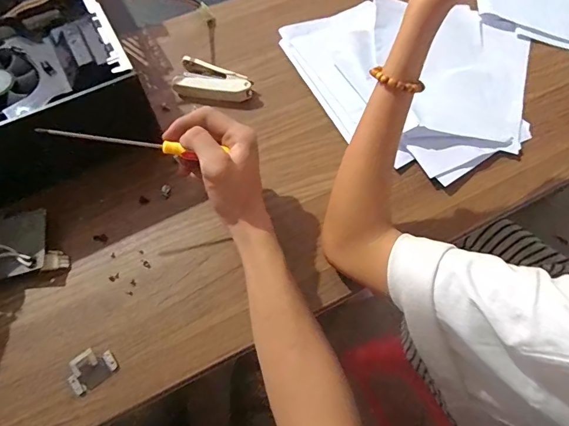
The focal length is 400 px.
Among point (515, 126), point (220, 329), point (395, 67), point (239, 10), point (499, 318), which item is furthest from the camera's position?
point (239, 10)

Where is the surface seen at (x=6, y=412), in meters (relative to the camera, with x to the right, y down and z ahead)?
(-0.243, 0.175, 0.348)

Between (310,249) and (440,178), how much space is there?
0.162 metres

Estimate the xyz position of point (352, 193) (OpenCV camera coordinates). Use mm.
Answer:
(58, -16, 339)

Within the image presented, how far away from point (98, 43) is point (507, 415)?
1.698ft

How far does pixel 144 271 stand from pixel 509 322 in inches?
12.52

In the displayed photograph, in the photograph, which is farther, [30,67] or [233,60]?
[233,60]

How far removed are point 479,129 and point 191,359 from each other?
0.393 m

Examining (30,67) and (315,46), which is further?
(315,46)

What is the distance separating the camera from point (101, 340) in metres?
0.371

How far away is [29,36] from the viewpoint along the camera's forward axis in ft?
1.351

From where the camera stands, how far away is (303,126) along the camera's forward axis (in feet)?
1.550

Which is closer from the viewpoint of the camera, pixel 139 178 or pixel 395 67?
pixel 395 67

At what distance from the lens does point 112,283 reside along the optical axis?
38.9 cm

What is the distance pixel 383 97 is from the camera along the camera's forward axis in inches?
12.40

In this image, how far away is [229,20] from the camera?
1.766 ft

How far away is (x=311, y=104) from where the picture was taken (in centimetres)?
48.9

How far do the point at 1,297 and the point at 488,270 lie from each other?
0.433 meters

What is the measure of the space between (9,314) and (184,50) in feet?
1.170

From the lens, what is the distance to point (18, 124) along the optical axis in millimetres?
349

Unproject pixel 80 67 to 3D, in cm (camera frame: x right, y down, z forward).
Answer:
(-19.3, -13.7, 37.5)

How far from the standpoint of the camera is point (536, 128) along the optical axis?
47.4 cm

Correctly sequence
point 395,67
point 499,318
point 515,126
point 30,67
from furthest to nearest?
point 515,126
point 30,67
point 395,67
point 499,318
